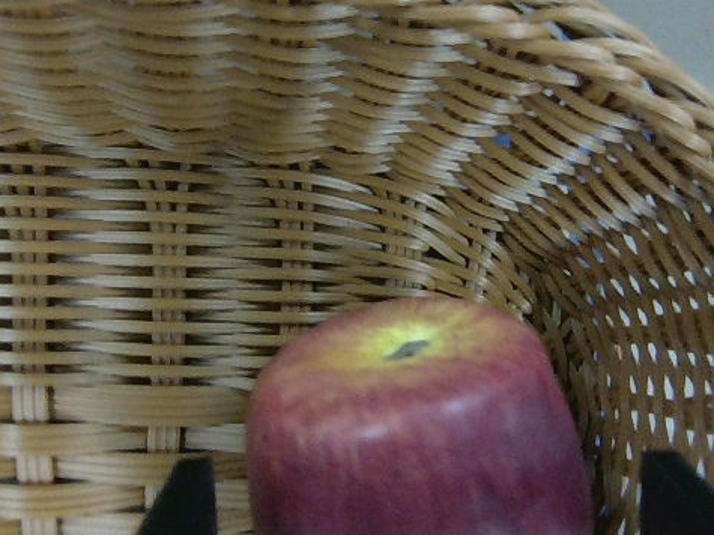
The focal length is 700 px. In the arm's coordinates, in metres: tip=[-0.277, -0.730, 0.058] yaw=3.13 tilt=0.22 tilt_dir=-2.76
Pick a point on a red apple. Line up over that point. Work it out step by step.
Red apple: at (412, 435)
Where the gripper would land: (422, 469)
Gap right in the image: about -0.006 m
Gap up in the image: about 0.015 m
Image right, in the arm's axes = (cos(yaw), sin(yaw)) = (cos(3.13), sin(3.13)) = (-1.000, 0.012)
Image up, in the arm's axes = (-sin(yaw), cos(yaw)) = (-0.012, -1.000)
Move = gap right * image right + gap up * image up = -0.006 * (-1.000, 0.012) + 0.015 * (-0.012, -1.000) = (0.006, -0.015) m
New position = tip + move = (-0.277, -0.730) + (0.006, -0.015) = (-0.271, -0.745) m
Length of the move = sqrt(0.006^2 + (-0.015)^2) = 0.016 m
Lined up before moving (within 0.02 m)? 0.016 < 0.02, so yes
